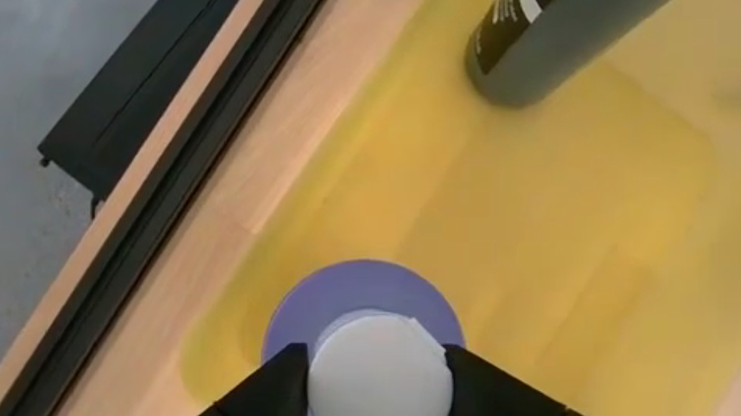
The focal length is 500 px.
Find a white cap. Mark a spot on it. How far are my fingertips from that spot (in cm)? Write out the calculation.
Where the fingertips would meet: at (371, 366), depth ≈ 11.0 cm
White cap: at (379, 374), depth ≈ 9.1 cm
Ahead = object depth - fingertip depth = 9.1 - 11.0 = -1.9 cm
Right of the fingertips ≈ 0.0 cm
Down from the fingertips ≈ -0.2 cm
Distance = √(ahead² + right² + down²) = √((-1.9)² + 0.0² + (-0.2)²) = 1.9 cm
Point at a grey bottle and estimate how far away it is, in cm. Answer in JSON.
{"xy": [542, 33], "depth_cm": 19.1}
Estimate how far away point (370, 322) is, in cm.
9.1
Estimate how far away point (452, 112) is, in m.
0.259
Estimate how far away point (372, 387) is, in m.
0.091
